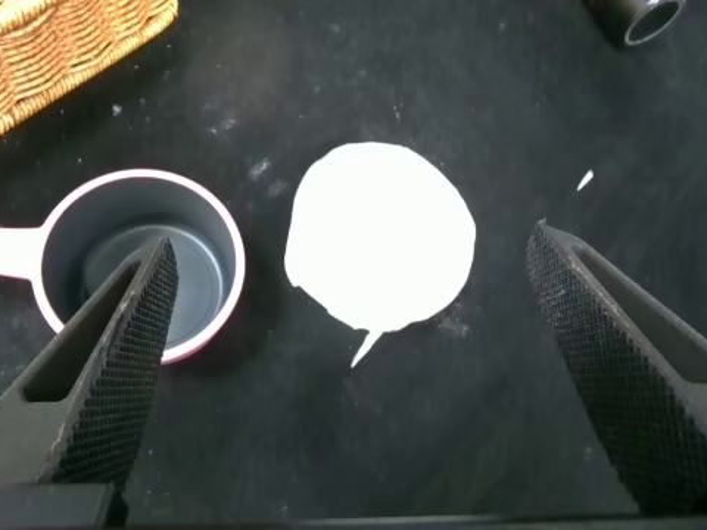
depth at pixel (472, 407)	28 cm
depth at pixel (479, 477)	27 cm
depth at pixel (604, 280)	10 cm
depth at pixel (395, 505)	25 cm
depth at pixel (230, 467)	23 cm
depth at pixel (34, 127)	25 cm
